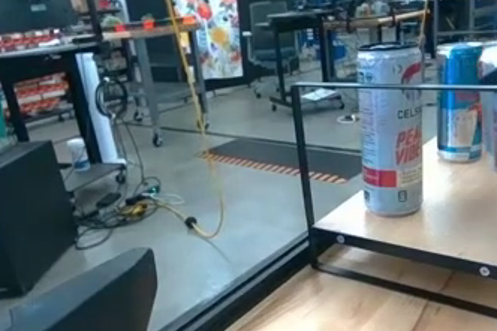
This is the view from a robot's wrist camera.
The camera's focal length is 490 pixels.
How wide do my fingers need to spread to hold the silver canned beverage at pixel column 388, row 60? Tell me briefly.
Answer: About 2 inches across.
What's the camera's distance to the blue can at pixel column 458, row 113? Tell me briefly.
Answer: Approximately 22 inches.
What distance separates the silver canned beverage at pixel column 388, row 60 from the camera? Tell me briefly.
Answer: 16 inches or so.
